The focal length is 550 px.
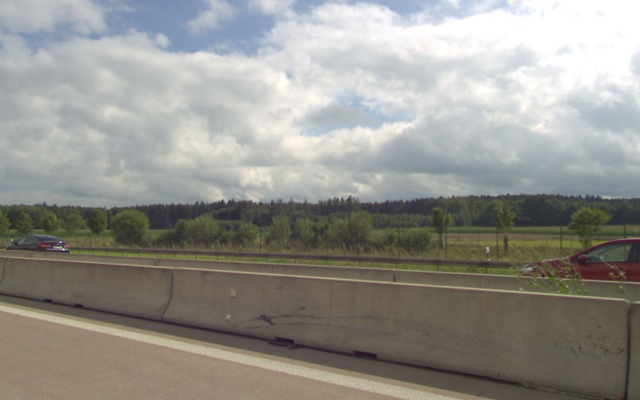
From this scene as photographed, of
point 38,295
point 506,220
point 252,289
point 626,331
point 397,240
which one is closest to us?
point 626,331

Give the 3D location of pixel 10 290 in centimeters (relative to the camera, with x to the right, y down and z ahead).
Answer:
(-671, 191, 1109)

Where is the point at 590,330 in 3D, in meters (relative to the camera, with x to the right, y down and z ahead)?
(2.33, 1.11, 5.05)

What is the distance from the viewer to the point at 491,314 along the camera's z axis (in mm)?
5538

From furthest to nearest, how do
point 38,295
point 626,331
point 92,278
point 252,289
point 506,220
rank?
point 506,220 → point 38,295 → point 92,278 → point 252,289 → point 626,331

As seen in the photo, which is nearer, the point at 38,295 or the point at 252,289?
the point at 252,289

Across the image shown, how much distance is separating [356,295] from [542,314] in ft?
6.41

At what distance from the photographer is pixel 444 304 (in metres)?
5.83

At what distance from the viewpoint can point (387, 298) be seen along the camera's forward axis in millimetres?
6171

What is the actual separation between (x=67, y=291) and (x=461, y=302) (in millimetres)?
7547

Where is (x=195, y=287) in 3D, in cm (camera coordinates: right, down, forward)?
(-184, 126, 791)

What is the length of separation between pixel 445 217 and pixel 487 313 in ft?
234

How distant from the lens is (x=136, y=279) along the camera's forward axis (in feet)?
28.8

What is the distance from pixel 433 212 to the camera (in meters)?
75.9

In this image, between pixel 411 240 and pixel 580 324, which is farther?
pixel 411 240

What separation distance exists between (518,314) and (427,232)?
73.2 metres

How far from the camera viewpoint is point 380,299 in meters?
6.20

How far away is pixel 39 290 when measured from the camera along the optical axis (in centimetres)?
1047

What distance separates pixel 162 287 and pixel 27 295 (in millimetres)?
4195

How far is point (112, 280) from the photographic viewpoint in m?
9.16

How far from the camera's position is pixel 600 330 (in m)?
4.99

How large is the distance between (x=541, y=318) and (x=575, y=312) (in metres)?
0.28
